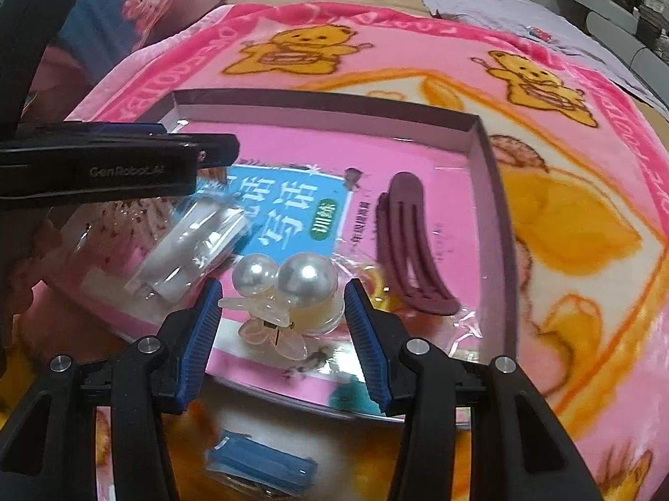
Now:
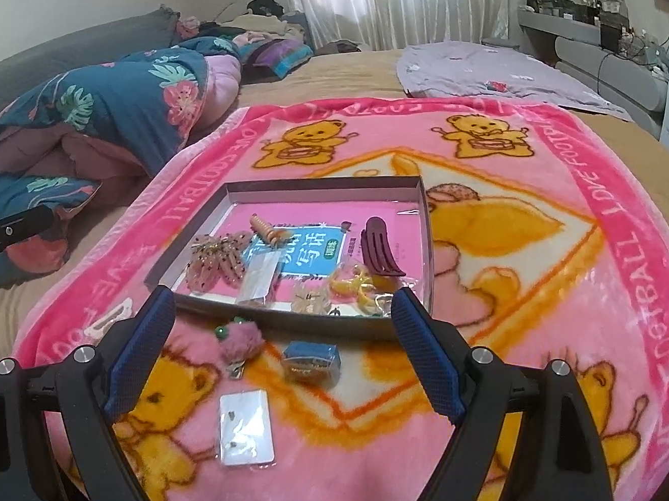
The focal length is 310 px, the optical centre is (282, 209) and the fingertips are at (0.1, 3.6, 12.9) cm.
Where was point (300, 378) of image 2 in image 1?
[245, 494]
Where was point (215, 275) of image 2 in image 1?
[127, 245]
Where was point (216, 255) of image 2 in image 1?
[128, 211]
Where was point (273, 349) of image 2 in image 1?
[201, 415]
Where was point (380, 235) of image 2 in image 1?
[413, 208]
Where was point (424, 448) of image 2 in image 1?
out of view
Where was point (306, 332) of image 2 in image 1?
[259, 404]
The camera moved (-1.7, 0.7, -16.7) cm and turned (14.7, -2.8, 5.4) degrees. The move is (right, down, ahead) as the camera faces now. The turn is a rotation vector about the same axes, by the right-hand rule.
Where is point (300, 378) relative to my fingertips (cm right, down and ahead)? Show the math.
Match in image 1: (245, 494)
Lens distortion: too large to triangulate
Estimated depth ≈ 23.4 cm
Right of the camera ≈ 1.5 cm
Down from the camera ≈ 14.3 cm
From the fingertips = (right, down, depth) − fingertips = (1.5, 14.3, 23.4) − (0.1, 3.6, 12.9) = (1.4, 10.7, 10.5) cm
Between the fingers? no
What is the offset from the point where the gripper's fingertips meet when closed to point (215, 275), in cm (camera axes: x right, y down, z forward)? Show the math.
Match in image 1: (127, 245)
Lens distortion: too large to triangulate
Estimated depth ≈ 35.5 cm
Right of the camera ≈ -7.9 cm
Down from the camera ≈ 7.8 cm
From the fingertips = (right, down, depth) − fingertips = (-7.9, 7.8, 35.5) − (0.1, 3.6, 12.9) = (-8.0, 4.2, 22.6) cm
Between the fingers? no
